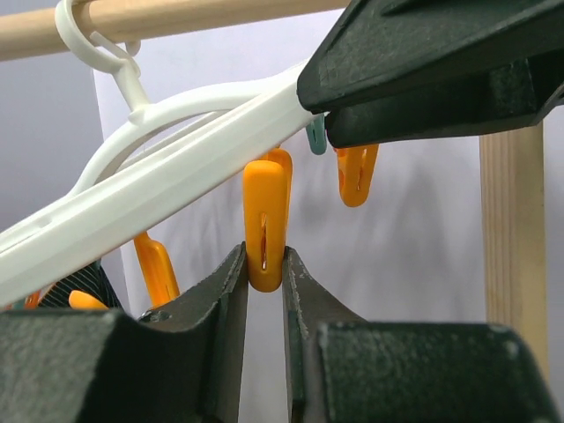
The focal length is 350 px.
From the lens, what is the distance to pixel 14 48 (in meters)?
0.250

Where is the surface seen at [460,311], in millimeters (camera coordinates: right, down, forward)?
(193, 105, 368)

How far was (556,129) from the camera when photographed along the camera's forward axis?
322mm

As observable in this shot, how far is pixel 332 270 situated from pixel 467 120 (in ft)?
1.011

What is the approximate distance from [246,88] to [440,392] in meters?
0.222

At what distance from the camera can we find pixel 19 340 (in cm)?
3.2

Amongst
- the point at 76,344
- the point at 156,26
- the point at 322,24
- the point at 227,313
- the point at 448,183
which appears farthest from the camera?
the point at 322,24

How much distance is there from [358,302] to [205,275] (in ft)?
0.730

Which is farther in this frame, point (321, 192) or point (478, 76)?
point (321, 192)

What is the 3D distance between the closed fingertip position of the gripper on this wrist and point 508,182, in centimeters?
17.0

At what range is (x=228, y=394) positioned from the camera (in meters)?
0.091

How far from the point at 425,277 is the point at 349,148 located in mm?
270

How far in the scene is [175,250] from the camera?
51.4 cm

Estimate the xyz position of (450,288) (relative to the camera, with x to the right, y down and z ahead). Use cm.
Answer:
(18.3, 8.1, 36.9)

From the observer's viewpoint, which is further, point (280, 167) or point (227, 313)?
point (280, 167)

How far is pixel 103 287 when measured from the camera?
34.3 centimetres

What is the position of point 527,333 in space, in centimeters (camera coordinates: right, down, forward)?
(15.5, 7.5, 21.5)

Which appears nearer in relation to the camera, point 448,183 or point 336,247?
point 448,183

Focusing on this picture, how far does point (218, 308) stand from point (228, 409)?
0.031 metres

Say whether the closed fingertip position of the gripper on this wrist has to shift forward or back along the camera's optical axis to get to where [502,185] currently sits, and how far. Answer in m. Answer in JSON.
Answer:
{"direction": "forward", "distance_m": 0.074}

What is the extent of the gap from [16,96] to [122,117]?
0.131 meters

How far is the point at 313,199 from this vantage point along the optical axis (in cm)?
42.2

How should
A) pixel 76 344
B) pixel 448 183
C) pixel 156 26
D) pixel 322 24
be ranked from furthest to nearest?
pixel 322 24 > pixel 448 183 > pixel 156 26 > pixel 76 344

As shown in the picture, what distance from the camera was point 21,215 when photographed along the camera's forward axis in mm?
460

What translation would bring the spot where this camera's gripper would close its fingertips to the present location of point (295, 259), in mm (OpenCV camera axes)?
(11, -1, -23)

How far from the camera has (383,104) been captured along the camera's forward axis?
0.141 meters

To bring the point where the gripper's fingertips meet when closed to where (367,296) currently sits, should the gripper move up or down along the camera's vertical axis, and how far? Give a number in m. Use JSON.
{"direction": "down", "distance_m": 0.080}
